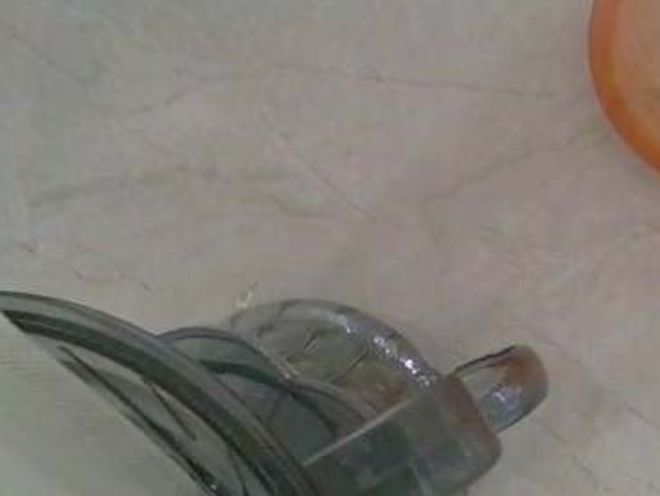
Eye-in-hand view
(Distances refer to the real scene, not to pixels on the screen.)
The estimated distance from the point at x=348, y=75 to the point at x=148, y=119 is 3 in.
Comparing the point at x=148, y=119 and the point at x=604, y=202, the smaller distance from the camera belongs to the point at x=604, y=202.
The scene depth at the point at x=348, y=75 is 10 in.
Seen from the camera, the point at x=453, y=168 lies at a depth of 10 in.
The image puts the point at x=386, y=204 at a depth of 10 in.
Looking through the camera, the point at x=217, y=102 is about 11 in away.
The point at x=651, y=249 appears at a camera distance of 9 in.
